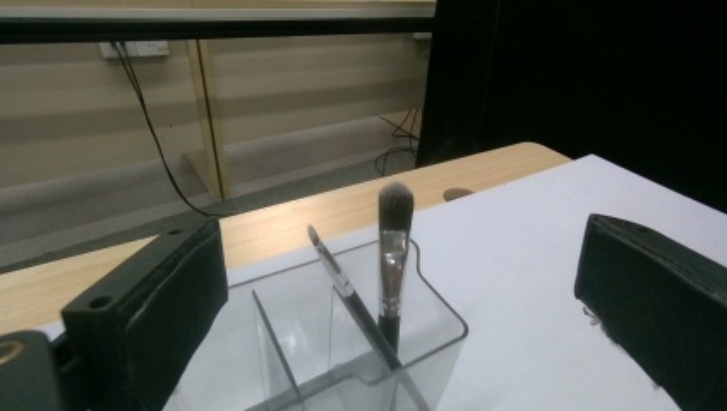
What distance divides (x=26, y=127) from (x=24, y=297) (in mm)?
1035

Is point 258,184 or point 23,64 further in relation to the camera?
point 258,184

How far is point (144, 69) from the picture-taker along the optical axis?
111.6 centimetres

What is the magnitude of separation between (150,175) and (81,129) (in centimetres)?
30.5

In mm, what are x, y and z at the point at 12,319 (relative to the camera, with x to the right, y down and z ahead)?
(-258, 84, 272)

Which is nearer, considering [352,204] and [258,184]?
[352,204]

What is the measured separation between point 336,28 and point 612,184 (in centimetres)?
78.5

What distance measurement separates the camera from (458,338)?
0.548ft

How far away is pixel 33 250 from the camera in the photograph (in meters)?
1.202

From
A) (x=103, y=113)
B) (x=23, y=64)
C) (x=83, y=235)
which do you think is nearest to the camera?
(x=23, y=64)

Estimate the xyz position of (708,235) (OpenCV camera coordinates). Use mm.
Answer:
(376, 32, 403)

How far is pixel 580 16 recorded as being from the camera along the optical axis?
1.004 metres

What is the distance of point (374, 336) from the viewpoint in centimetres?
16.9

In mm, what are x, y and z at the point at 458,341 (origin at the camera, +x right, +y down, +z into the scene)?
(42, 61, 166)

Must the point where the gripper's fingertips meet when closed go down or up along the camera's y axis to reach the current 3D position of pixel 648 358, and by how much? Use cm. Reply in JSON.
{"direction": "down", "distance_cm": 2.3}

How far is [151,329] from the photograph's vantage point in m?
0.062

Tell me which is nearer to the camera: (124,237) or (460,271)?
(460,271)

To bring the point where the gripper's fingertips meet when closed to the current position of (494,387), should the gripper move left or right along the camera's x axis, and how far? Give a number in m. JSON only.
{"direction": "right", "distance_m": 0.075}

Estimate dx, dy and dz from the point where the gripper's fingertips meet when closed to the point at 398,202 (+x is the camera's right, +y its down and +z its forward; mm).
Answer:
(8, -9, 74)

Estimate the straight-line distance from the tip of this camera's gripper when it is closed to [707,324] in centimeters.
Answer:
7.1

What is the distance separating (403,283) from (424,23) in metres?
1.146

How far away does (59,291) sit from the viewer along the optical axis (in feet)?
0.971

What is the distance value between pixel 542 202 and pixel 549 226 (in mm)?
49

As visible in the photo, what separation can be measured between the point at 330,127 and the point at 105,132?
3.075ft

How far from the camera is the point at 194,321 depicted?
0.077 metres

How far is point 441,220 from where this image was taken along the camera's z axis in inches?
15.28

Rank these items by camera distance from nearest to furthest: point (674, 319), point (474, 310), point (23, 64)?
point (674, 319) < point (474, 310) < point (23, 64)
